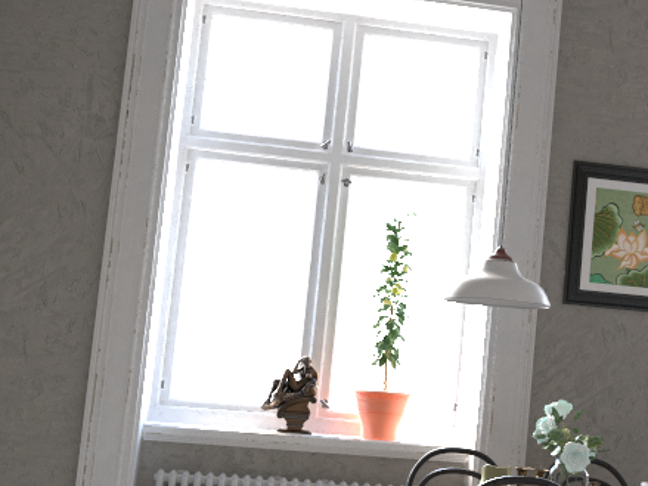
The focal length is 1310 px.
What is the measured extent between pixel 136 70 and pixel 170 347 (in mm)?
1193

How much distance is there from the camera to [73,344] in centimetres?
536

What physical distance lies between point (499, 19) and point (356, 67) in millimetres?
685

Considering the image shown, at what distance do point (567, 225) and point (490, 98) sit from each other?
2.52ft

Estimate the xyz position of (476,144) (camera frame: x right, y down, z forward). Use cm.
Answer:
(69, -45, 590)

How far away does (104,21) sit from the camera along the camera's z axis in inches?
216

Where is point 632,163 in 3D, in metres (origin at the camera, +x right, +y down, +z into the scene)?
(1.32, -0.35, 5.52)

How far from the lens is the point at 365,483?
217 inches

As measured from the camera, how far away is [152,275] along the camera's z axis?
213 inches

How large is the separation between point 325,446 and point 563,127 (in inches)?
66.2

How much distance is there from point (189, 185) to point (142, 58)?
2.12 ft

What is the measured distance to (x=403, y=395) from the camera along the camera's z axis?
18.2ft

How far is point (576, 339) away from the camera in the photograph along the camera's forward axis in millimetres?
5442

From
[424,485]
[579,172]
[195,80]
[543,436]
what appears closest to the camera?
[543,436]

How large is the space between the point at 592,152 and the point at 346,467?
5.58 feet

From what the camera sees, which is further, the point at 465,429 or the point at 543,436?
the point at 465,429

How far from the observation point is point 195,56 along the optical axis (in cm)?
586

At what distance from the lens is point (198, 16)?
5881 mm

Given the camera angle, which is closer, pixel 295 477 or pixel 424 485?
pixel 424 485

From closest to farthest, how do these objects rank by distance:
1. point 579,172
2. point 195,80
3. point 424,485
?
1. point 424,485
2. point 579,172
3. point 195,80

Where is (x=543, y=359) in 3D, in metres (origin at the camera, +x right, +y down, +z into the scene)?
(0.92, 0.49, 5.43)

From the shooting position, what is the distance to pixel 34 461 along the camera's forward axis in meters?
5.32

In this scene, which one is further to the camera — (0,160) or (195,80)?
(195,80)
